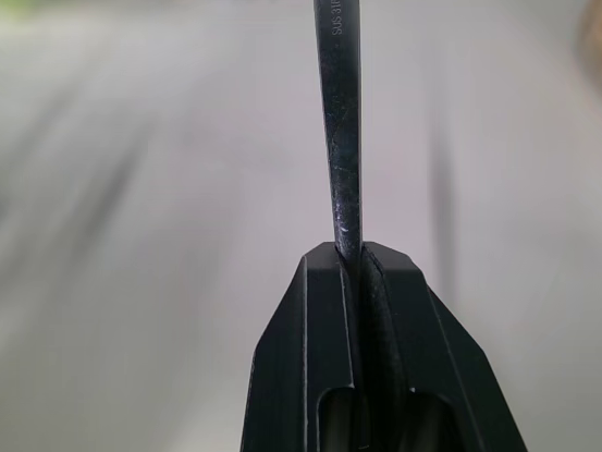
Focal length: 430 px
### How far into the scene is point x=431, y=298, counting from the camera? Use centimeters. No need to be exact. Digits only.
7

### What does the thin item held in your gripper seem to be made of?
Shiny metal, likely steel

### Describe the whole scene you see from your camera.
Two black gripper jaws reach up from the bottom of the view, with a narrow, shiny strip held between them. Behind them is a blurry, pale grey surface with some soft darker streaks. There is a hint of green in the top left corner and something brownish at the top right edge.

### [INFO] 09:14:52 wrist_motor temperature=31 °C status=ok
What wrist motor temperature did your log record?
31 °C

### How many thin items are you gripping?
You are gripping one thin item.

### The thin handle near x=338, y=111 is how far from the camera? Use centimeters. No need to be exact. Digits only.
8

